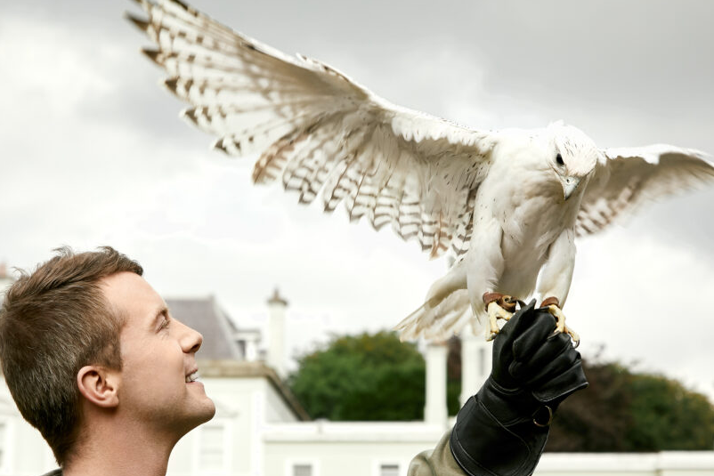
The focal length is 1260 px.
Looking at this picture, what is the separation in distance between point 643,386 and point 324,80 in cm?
4045

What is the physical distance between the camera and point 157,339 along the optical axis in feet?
8.86

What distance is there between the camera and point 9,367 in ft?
8.65

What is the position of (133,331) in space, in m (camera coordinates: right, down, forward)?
(-0.48, 0.20, 2.69)

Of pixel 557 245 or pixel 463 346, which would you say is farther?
pixel 463 346

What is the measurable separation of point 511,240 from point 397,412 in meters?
39.0

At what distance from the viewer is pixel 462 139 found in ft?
12.0

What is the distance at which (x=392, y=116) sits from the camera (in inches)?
152

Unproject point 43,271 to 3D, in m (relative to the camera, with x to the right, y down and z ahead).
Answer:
(-0.67, 0.07, 2.69)

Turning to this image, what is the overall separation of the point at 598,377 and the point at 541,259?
3647cm

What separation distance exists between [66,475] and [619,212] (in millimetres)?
2161

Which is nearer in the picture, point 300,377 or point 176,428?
point 176,428

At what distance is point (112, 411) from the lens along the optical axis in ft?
8.76

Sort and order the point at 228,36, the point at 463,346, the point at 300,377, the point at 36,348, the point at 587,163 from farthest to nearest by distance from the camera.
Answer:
1. the point at 300,377
2. the point at 463,346
3. the point at 228,36
4. the point at 587,163
5. the point at 36,348

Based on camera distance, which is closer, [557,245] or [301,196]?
[557,245]

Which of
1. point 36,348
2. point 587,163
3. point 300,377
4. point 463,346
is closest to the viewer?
point 36,348

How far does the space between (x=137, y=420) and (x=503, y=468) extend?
88cm

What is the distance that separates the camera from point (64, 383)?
2620 mm

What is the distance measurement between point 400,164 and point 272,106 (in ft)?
1.50

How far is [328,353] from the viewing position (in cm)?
4604

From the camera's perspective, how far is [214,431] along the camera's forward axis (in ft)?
96.4

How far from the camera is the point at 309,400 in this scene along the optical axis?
44547 mm

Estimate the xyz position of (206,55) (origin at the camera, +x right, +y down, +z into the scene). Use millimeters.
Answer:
(-475, -574, 3951)
